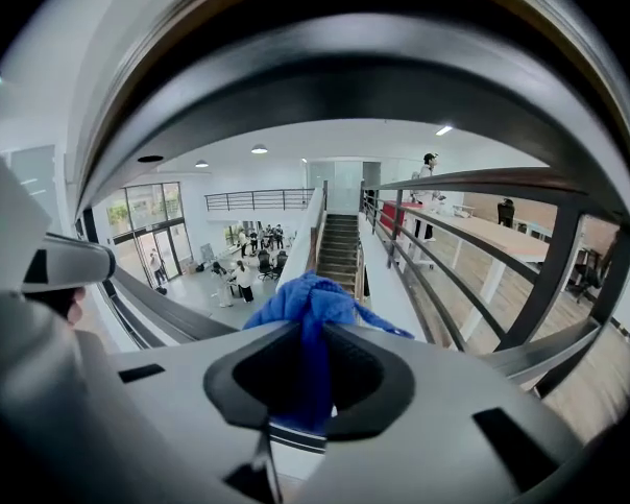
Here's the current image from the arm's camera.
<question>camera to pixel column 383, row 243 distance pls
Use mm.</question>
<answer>Around 2101 mm</answer>
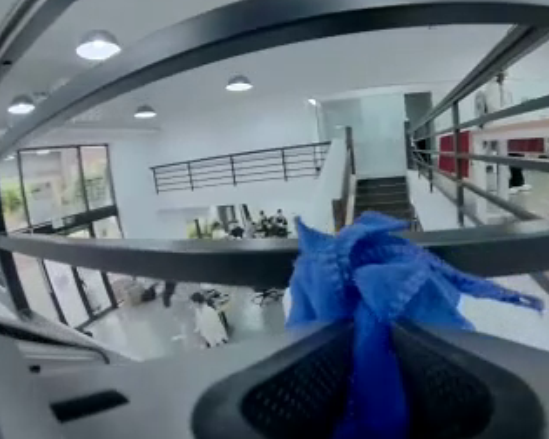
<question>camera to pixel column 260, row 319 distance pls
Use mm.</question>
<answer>Around 6136 mm</answer>
